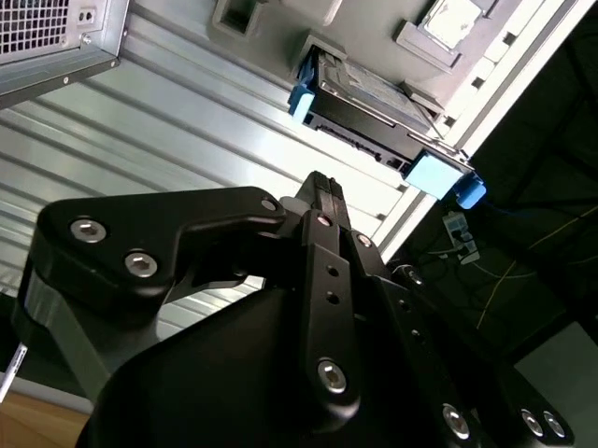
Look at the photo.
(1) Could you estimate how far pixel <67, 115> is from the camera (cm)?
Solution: 35.8
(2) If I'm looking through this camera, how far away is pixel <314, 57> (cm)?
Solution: 26.9
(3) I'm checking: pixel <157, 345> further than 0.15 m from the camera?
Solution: No
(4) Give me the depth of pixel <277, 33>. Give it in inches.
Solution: 12.1
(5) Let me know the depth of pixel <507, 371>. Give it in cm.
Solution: 9.3
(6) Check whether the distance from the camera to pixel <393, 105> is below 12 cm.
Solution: No
